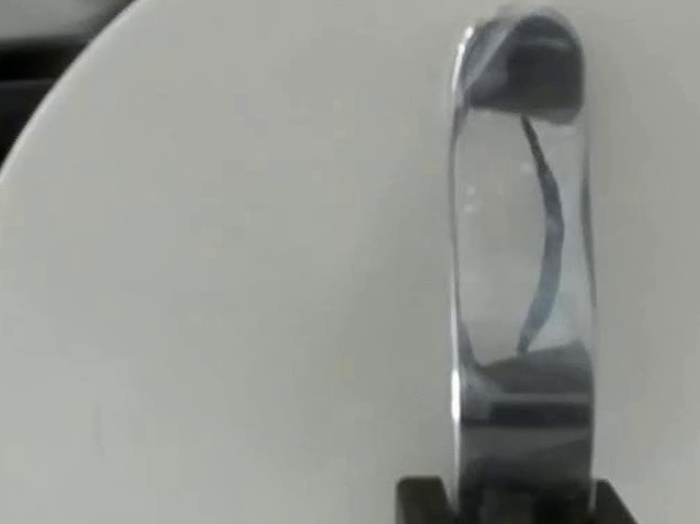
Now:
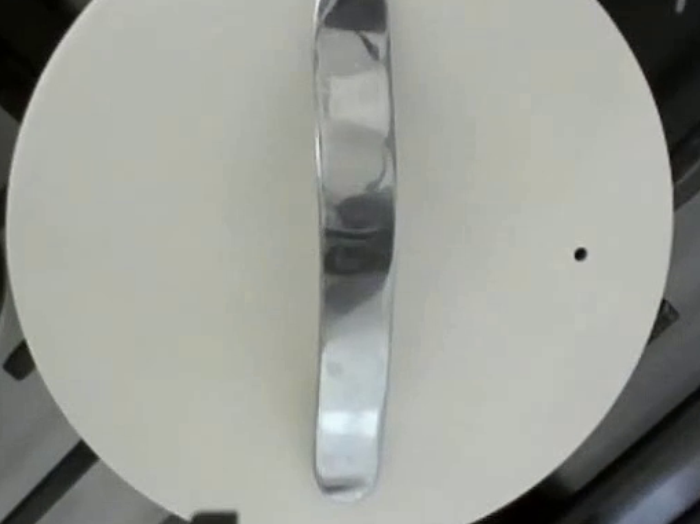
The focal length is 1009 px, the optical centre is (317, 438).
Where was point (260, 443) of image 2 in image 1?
out of view
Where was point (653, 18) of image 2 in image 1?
out of view
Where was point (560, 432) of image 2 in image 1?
out of view
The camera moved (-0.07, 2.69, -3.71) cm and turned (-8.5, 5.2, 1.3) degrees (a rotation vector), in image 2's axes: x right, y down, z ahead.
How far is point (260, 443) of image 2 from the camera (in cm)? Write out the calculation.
In image 1: out of view, so can't triangulate
Depth by eye ≈ 31.8 cm
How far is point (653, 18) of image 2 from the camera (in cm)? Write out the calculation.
In image 1: out of view, so can't triangulate
Depth by eye ≈ 32.6 cm
